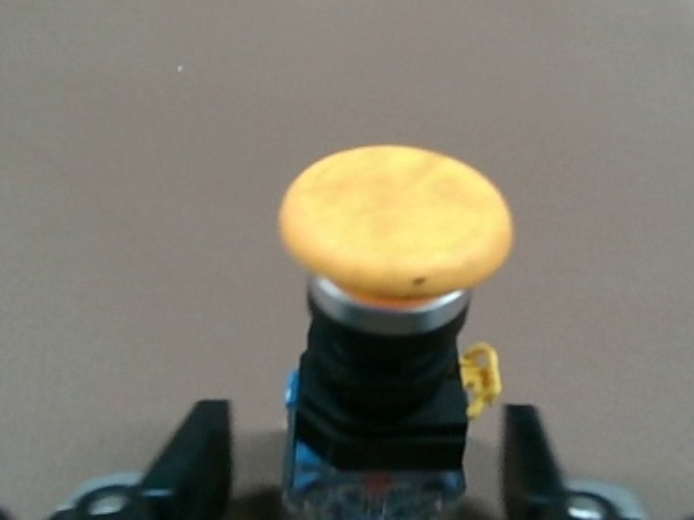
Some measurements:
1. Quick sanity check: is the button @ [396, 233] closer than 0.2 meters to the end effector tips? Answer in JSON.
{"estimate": true}
